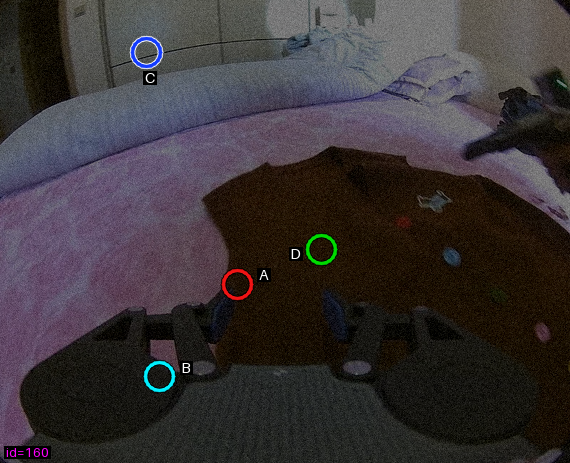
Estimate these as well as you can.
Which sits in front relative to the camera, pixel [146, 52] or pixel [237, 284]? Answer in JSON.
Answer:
{"result": "pixel [237, 284]"}
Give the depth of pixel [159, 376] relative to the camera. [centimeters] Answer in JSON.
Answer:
{"result_cm": 5.4}
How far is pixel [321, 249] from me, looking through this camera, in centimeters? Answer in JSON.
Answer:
{"result_cm": 25.1}
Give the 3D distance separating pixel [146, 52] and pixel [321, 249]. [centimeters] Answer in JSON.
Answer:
{"result_cm": 171.9}
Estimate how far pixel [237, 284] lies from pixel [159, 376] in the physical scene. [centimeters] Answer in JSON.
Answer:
{"result_cm": 17.0}
